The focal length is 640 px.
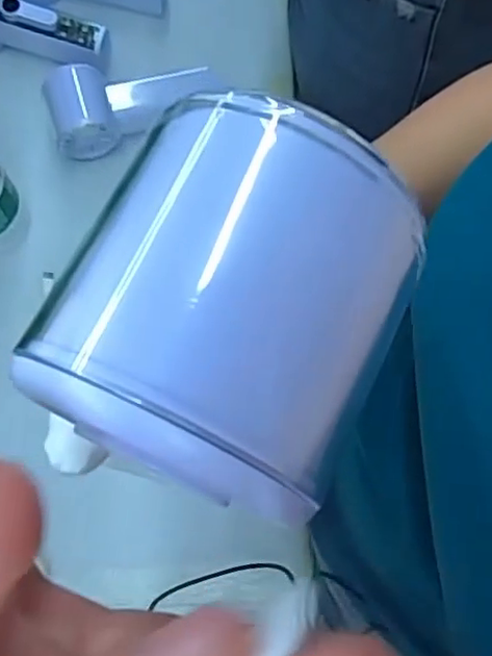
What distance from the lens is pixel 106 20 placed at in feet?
2.181

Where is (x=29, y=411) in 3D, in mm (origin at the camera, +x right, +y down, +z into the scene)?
(-207, 84, 605)

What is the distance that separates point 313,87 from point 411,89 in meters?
0.107

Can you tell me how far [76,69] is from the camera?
0.565 meters

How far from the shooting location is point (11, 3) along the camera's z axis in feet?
1.974

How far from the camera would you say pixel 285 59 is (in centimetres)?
64.2

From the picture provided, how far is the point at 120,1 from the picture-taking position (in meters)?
0.649

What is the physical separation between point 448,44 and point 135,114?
0.271 meters

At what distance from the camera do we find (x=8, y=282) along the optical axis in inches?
22.99

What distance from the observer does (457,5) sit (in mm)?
452

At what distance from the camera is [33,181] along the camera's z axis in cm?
59.8

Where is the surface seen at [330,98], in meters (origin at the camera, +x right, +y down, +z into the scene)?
(0.070, -0.186, 0.563)

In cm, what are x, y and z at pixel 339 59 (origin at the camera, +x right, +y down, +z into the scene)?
(7.3, -20.4, 53.0)

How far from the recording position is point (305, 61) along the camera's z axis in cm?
58.7
